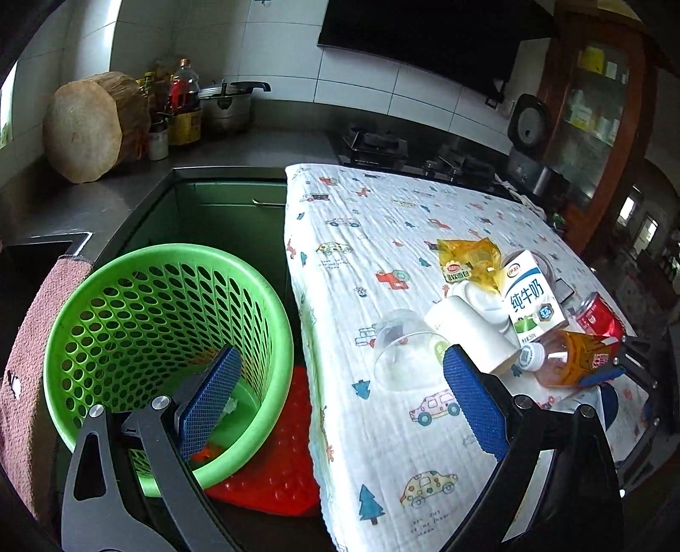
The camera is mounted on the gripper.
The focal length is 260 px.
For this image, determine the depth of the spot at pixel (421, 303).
About 29 centimetres.
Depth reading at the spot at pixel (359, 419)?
About 18 centimetres.
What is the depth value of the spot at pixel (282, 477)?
About 30 centimetres.
